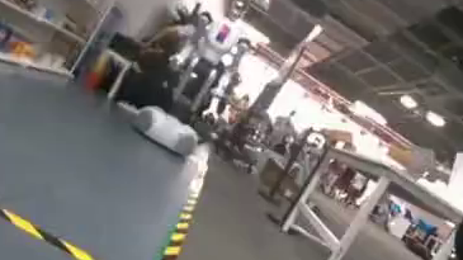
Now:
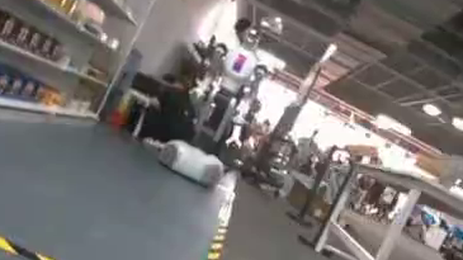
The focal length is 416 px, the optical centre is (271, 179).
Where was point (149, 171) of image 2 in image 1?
[120, 136]
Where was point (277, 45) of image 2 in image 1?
[262, 19]
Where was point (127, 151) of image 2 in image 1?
[100, 113]
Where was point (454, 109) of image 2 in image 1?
[430, 103]
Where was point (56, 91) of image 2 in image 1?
[29, 43]
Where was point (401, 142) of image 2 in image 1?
[375, 131]
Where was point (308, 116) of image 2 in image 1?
[287, 95]
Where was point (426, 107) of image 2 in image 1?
[403, 98]
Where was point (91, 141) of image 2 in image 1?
[63, 99]
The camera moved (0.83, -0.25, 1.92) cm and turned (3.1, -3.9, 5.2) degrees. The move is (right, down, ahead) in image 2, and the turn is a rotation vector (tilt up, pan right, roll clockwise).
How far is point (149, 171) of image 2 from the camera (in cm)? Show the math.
Same point in image 1: (120, 136)
Lens distortion: small
Corrected for the turn = (120, 136) rotated by (-3.1, 3.9, -5.2) degrees = (150, 172)
Parallax in x = 150 - 149 = 1 px, too small to triangulate
Depth ≈ 372.2 cm
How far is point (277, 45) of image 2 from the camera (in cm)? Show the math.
Same point in image 1: (262, 19)
Lens distortion: small
Corrected for the turn = (262, 19) rotated by (-3.1, 3.9, -5.2) degrees = (277, 45)
Parallax in x = 277 - 277 = 0 px, too small to triangulate
Depth ≈ 723.2 cm
